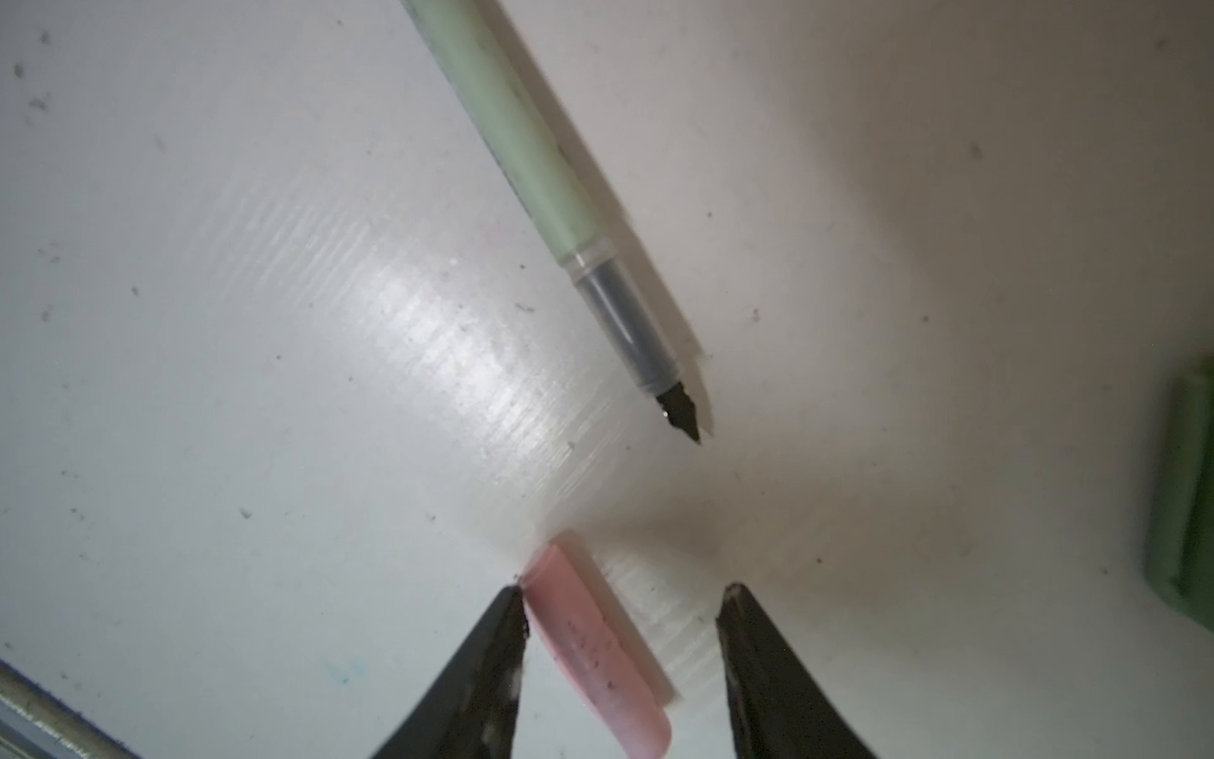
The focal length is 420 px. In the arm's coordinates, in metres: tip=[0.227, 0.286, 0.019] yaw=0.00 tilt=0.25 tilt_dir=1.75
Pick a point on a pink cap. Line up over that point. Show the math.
Pink cap: at (592, 644)
Going straight down, the gripper lands at: (620, 572)
Error right in the picture ≈ -0.007 m
Error up in the picture ≈ -0.012 m
Picture right, in the arm's axes = (cos(yaw), sin(yaw)) = (cos(0.00), sin(0.00)) = (1.000, 0.000)
Picture up, in the arm's axes = (-sin(yaw), cos(yaw)) = (0.000, 1.000)
Move = error right * picture right + error up * picture up = -0.007 * (1.000, 0.000) + (-0.012) * (0.000, 1.000) = (-0.007, -0.012) m
Goal = tip + move = (0.227, 0.286) + (-0.007, -0.012) = (0.220, 0.274) m
Distance to move = sqrt((-0.007)^2 + (-0.012)^2) = 0.014 m
Already lined up (within 0.02 m)? 0.014 < 0.02, so yes
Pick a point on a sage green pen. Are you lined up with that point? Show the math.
Sage green pen: at (525, 150)
Going straight down, the gripper lands at: (620, 572)
Error right in the picture ≈ -0.017 m
Error up in the picture ≈ 0.088 m
Picture right, in the arm's axes = (cos(yaw), sin(yaw)) = (cos(0.00), sin(0.00)) = (1.000, 0.000)
Picture up, in the arm's axes = (-sin(yaw), cos(yaw)) = (0.000, 1.000)
Move = error right * picture right + error up * picture up = -0.017 * (1.000, 0.000) + 0.088 * (0.000, 1.000) = (-0.017, 0.088) m
Goal = tip + move = (0.227, 0.286) + (-0.017, 0.088) = (0.210, 0.374) m
Distance to move = sqrt((-0.017)^2 + 0.088^2) = 0.090 m
Lined up (within 0.02 m)? 0.090 >= 0.02, so no
